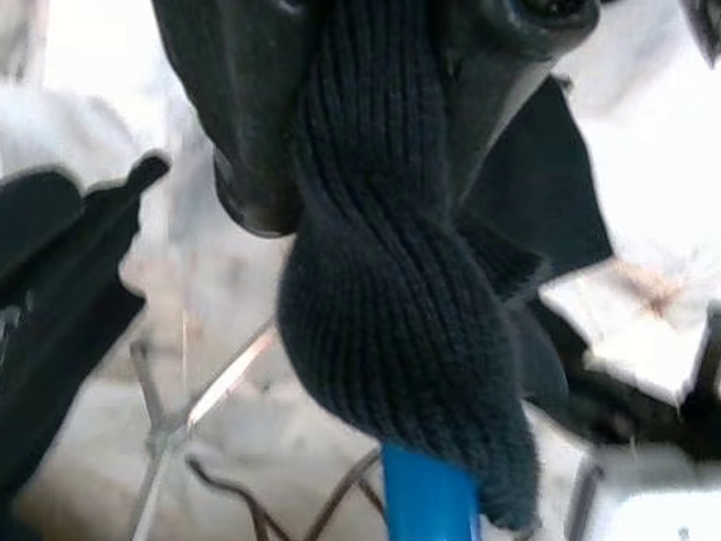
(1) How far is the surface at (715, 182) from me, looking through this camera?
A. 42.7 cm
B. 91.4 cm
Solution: B
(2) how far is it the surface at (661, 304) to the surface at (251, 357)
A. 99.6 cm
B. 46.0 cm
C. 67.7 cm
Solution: C
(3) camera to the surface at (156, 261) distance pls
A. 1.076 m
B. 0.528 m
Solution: A
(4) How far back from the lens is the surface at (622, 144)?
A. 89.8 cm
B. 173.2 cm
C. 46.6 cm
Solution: A
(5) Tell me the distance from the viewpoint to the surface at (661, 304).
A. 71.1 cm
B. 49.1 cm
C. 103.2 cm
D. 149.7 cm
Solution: C
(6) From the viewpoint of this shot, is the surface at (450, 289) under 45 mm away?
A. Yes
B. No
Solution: B
